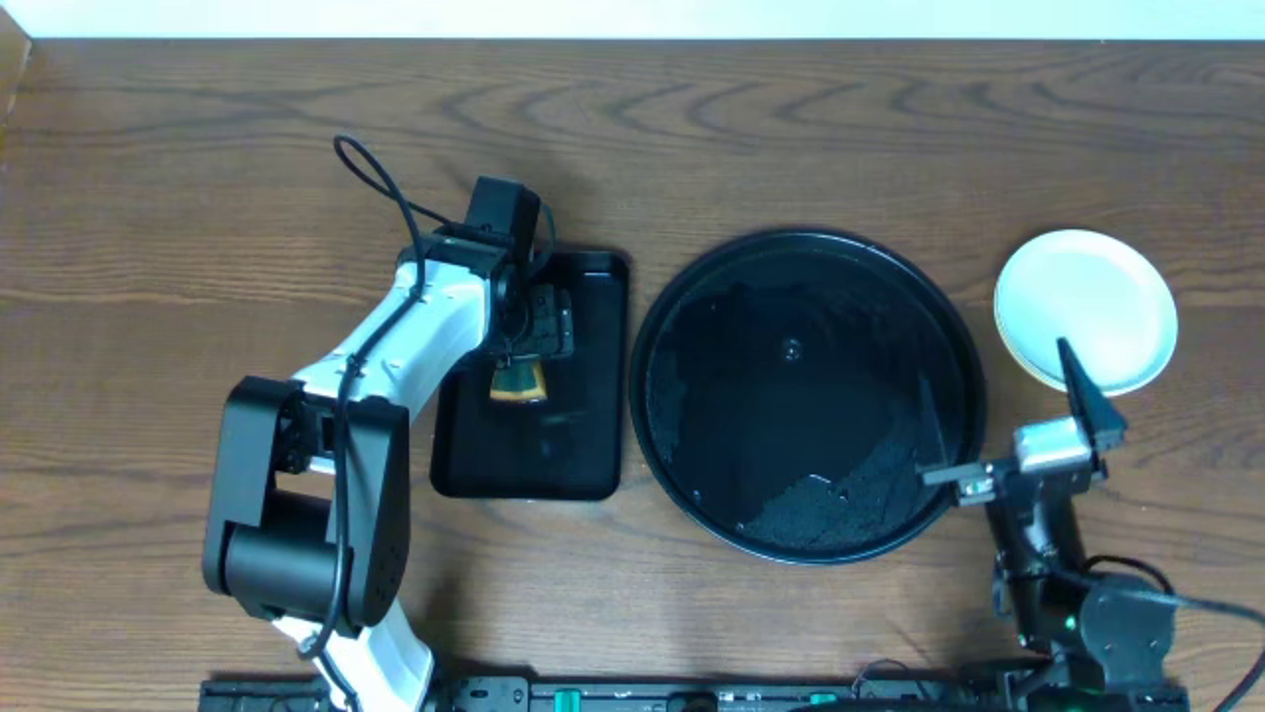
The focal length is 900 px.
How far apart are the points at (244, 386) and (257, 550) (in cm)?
8.7
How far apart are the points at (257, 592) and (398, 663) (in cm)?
18.1
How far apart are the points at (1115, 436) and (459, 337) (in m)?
0.455
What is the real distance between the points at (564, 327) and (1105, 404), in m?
0.460
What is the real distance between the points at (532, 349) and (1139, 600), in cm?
51.6
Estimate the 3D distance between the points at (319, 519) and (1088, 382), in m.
0.505
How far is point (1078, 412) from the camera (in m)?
0.654
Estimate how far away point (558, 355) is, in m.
0.852
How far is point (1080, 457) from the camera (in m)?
0.642
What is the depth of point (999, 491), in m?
0.612
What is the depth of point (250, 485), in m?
0.474
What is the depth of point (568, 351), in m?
0.852
